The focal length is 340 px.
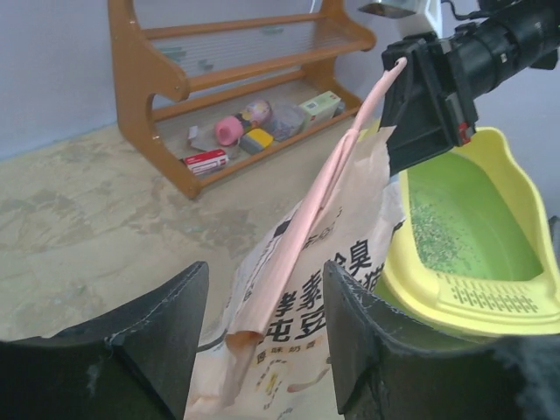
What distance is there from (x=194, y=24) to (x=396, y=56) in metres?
0.37

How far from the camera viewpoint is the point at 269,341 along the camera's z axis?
0.21 meters

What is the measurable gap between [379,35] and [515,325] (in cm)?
65.5

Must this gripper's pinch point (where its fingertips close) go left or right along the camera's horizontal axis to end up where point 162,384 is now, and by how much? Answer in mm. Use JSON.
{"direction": "left", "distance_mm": 25}

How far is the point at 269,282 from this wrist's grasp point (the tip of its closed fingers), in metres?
0.006

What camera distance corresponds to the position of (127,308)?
0.302 feet

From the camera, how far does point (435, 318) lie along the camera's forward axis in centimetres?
37.2

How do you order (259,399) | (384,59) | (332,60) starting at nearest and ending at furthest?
(259,399)
(384,59)
(332,60)

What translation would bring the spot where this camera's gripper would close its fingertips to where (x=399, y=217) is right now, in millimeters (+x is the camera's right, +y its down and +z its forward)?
(85, -22, 79)

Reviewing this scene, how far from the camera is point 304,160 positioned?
0.63 meters

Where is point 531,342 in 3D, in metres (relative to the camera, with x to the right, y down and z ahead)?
(0.026, 0.014, 0.035)

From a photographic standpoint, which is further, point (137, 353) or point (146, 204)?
point (146, 204)

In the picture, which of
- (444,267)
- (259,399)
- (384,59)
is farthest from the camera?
(444,267)

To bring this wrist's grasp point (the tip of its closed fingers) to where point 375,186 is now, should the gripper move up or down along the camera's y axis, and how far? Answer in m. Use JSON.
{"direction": "up", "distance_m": 0.041}

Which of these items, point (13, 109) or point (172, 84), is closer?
point (172, 84)

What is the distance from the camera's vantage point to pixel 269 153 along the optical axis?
586 mm

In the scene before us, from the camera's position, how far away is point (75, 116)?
516 millimetres

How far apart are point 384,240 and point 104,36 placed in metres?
0.49

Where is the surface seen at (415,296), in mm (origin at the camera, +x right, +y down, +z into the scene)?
(147, 93, 380)

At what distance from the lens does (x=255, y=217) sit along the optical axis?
50.7 centimetres

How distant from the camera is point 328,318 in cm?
13.4

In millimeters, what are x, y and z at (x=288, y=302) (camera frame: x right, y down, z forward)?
(2, 51, 193)

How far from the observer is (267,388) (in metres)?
0.24

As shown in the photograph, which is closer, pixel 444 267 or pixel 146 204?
pixel 146 204

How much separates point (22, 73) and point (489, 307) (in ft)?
2.09

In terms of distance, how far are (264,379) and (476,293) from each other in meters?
0.30

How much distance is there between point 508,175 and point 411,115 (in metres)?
0.36
